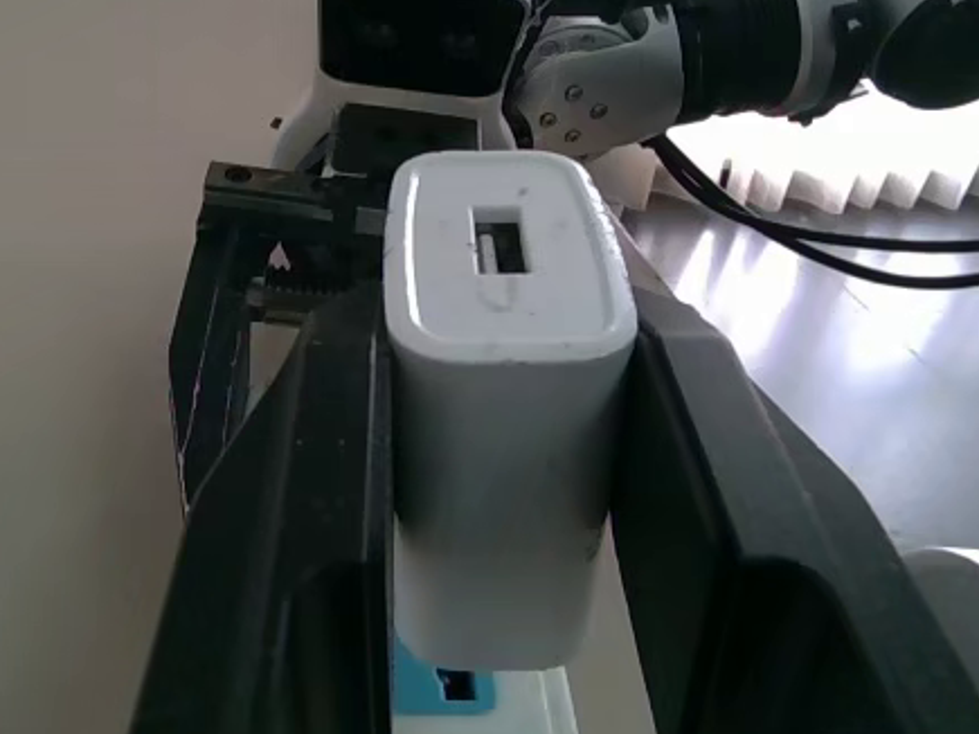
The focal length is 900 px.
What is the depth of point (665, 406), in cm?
7.2
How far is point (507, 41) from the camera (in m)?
0.19
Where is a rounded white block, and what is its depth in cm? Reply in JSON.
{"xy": [498, 377], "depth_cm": 7.7}
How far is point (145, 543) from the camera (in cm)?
20.4
